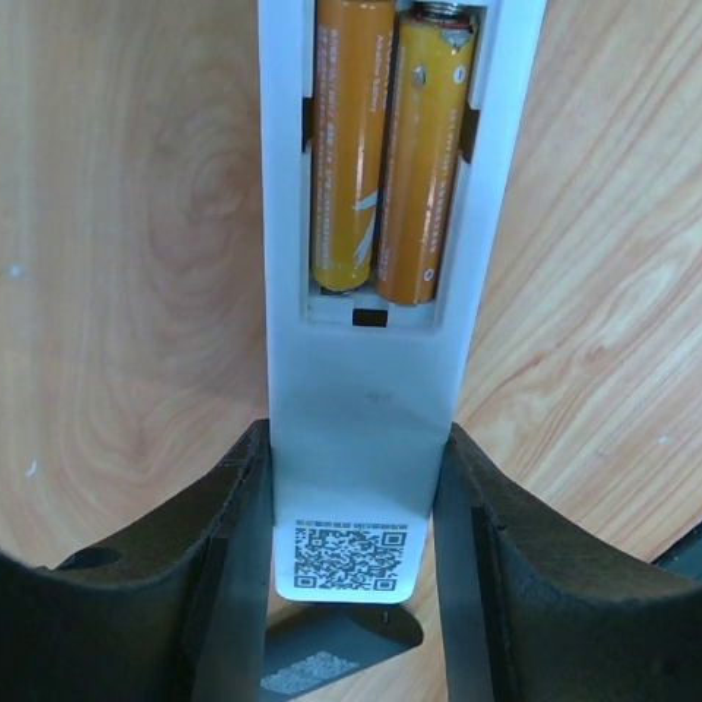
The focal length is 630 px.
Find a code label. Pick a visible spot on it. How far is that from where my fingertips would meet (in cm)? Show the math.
Where the fingertips would meet: at (357, 431), depth ≈ 14.9 cm
Code label: at (350, 552), depth ≈ 14.4 cm
Forward = object depth − fingertip depth = 14.4 − 14.9 = -0.5 cm
Right of the fingertips ≈ -0.2 cm
Down from the fingertips ≈ 2.7 cm
Total distance = √(forward² + right² + down²) = √((-0.5)² + (-0.2)² + 2.7²) = 2.8 cm
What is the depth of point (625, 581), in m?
0.064
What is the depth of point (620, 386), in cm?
15.7
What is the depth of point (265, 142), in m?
0.088
